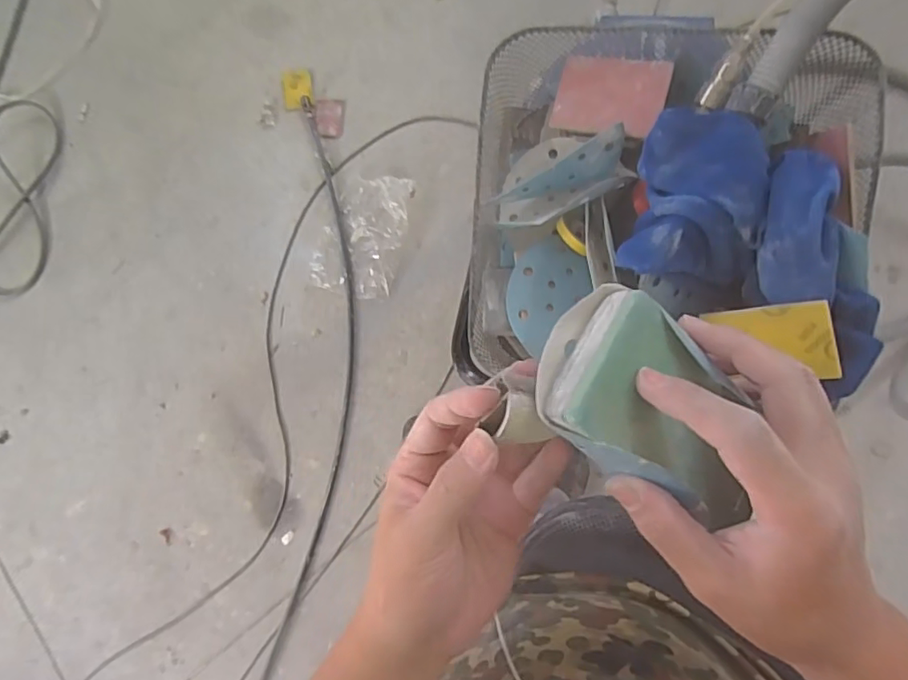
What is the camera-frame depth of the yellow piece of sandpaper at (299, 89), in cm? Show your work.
Edges: (297, 69), (297, 110)
Physical size parallel to the image plane ≈ 10.8 cm
Size in pixels = 110 - 69 = 41 px
Focal length ≈ 570 px
Distance = focal length · physical size / size in pixels = 570 · 10.8 / 41 = 150.1 cm
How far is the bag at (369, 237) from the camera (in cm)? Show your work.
Edges: (391, 175), (358, 297)
Physical size parallel to the image plane ≈ 31.2 cm
Size in pixels = √((391 - 358)² + (297 - 175)²) = 126 px
Distance = focal length · physical size / size in pixels = 570 · 31.2 / 126 = 141.1 cm
